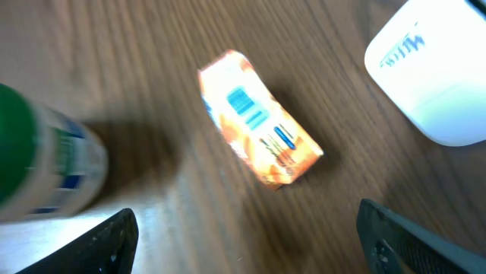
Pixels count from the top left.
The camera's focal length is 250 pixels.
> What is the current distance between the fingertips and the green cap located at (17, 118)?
10.6 centimetres
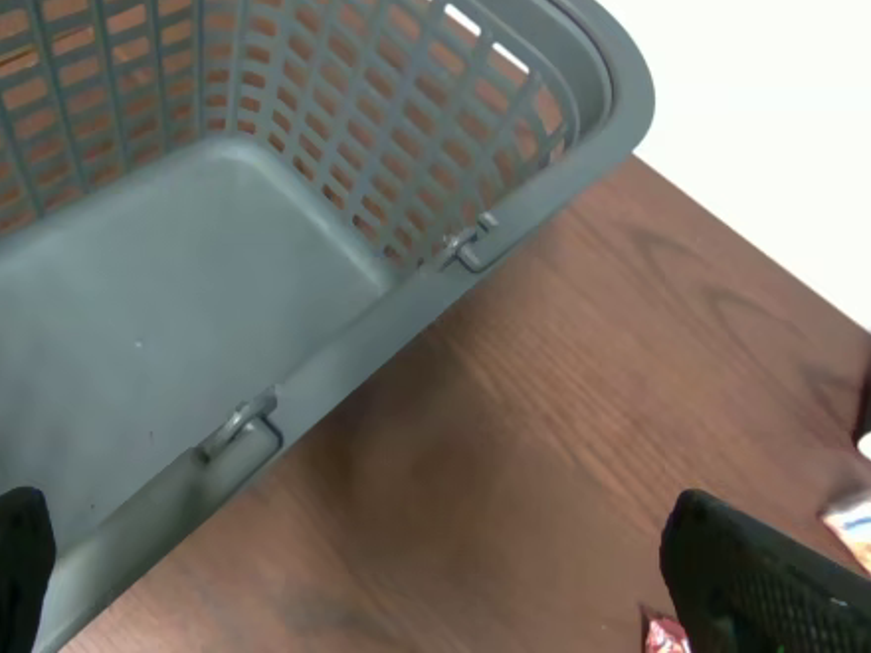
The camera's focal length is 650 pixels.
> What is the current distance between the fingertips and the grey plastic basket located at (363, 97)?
36.9 centimetres
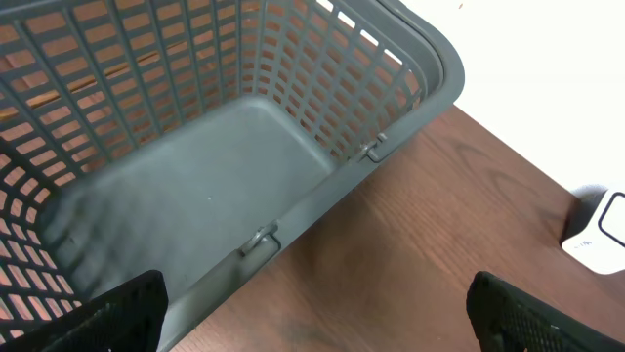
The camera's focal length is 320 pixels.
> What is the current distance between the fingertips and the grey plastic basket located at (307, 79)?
38.6 centimetres
